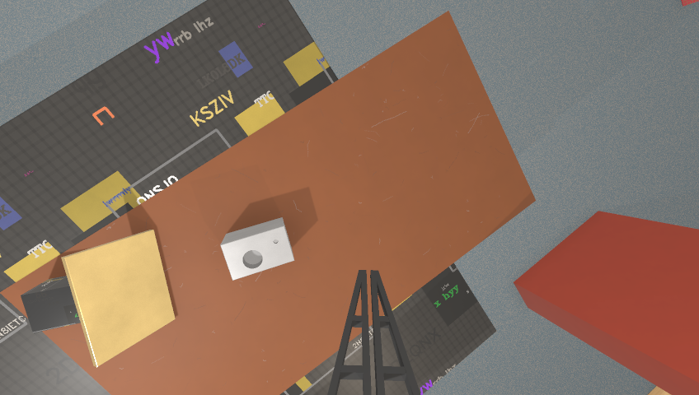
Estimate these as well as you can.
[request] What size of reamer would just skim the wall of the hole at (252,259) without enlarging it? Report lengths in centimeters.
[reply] 2
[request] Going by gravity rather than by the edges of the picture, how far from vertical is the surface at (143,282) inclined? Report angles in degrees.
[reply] 39
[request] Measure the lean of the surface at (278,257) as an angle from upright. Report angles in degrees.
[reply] 90
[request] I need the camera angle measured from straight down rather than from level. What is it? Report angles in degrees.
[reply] 16
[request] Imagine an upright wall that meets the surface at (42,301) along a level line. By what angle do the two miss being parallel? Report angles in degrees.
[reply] 90
